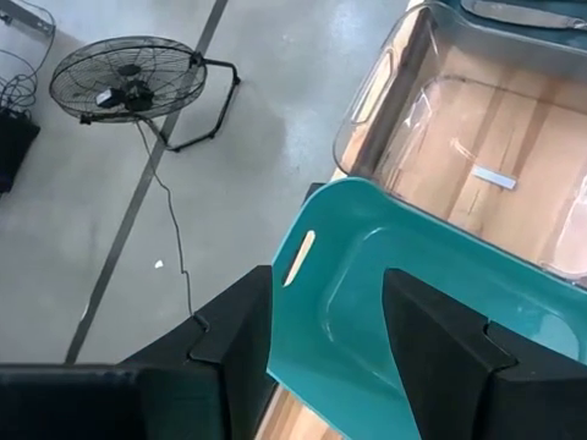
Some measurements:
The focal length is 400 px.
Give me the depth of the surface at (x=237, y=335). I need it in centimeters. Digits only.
6.8

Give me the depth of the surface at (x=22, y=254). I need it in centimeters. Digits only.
215.0

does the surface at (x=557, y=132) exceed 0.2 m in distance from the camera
yes

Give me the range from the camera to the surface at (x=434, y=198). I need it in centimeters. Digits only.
41.7

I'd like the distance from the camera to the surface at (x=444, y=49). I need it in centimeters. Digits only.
44.0

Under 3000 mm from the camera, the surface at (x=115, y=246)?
yes

